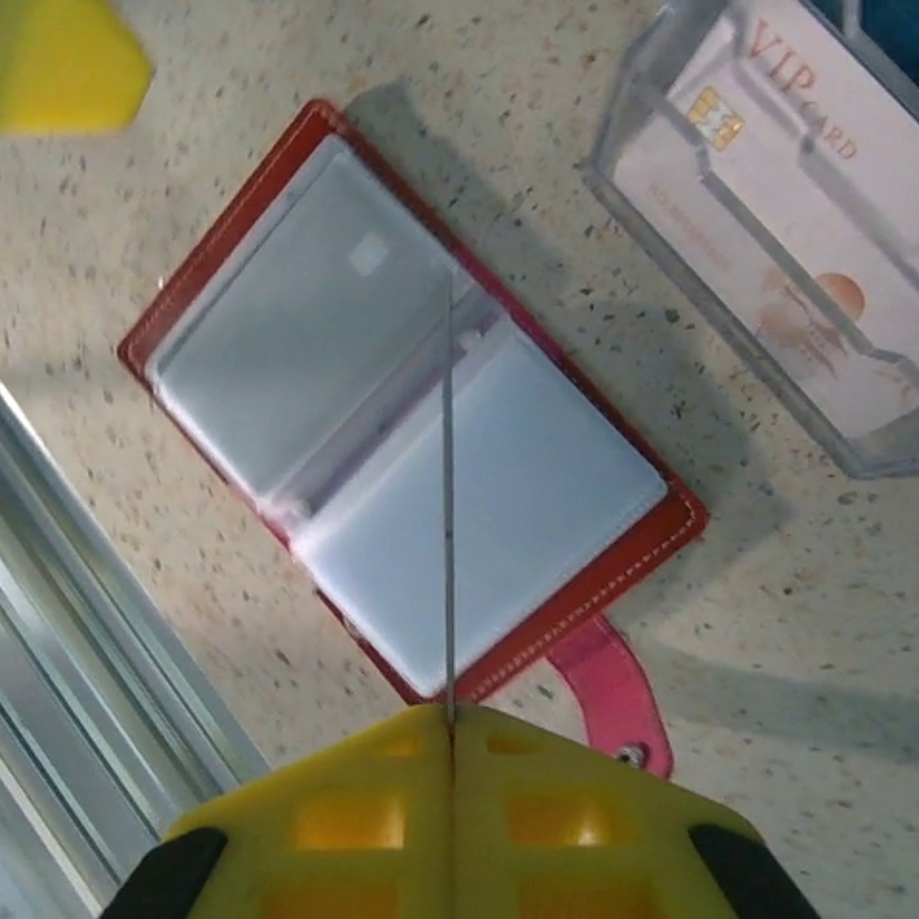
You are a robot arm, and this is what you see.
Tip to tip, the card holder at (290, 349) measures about 0.156 meters.
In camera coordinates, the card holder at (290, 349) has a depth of 0.217 meters.
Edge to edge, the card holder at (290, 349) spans 0.099 meters.
